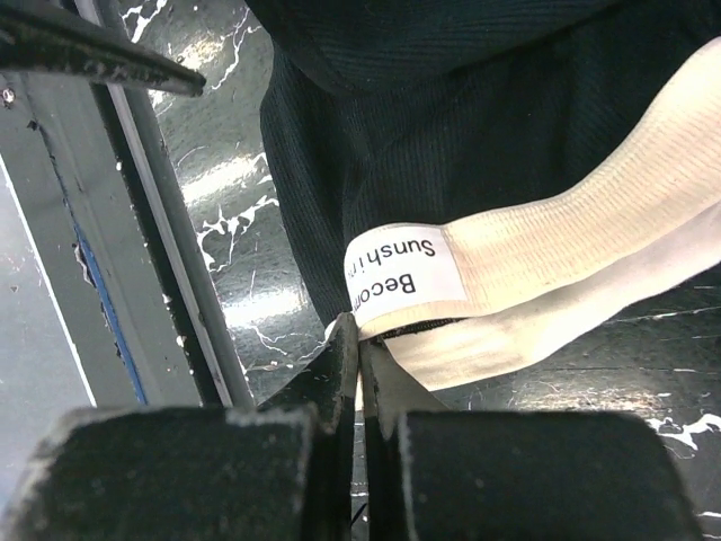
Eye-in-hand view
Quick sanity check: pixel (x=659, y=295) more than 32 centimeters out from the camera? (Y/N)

N.

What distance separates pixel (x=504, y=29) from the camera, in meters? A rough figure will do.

~0.13 meters.

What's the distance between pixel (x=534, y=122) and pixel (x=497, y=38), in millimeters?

~30 millimeters.

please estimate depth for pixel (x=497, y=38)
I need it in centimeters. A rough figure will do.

~13 centimeters.

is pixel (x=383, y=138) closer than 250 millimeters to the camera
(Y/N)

Y.

